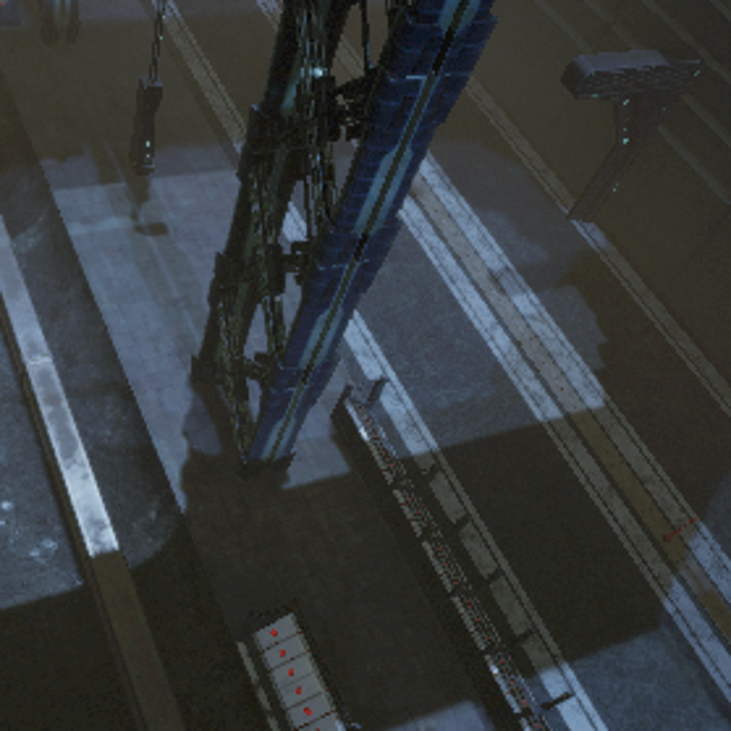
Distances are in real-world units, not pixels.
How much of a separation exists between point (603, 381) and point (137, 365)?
11403 mm

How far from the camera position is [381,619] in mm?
15927

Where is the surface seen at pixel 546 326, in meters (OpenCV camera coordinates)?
(4.34, -0.86, 22.69)

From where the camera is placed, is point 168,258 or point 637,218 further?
point 637,218

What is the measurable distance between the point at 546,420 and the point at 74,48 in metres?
16.7

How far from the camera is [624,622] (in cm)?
1771

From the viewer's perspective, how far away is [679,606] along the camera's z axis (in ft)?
60.4

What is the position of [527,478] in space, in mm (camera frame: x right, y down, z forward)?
(3428, 2567, 19314)

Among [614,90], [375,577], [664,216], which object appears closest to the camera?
[375,577]

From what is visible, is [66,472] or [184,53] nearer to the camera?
[66,472]

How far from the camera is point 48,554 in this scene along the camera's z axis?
15.6 metres

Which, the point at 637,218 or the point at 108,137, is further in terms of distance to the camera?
the point at 637,218

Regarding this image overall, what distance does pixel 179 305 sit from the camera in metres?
19.3

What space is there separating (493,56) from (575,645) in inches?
748

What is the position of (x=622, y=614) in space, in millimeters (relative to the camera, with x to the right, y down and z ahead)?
(5056, 5121, 17813)

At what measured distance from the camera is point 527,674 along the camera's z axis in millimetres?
16221

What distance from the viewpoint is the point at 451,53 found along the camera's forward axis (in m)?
10.5

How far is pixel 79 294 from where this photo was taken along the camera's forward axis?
62.6 ft

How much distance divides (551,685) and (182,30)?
2125cm

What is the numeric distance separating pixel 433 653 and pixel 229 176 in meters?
13.4

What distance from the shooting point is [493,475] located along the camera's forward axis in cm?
1906

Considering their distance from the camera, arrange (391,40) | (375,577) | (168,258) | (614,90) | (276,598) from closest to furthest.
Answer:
1. (391,40)
2. (276,598)
3. (375,577)
4. (168,258)
5. (614,90)

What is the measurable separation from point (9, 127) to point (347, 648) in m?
16.4
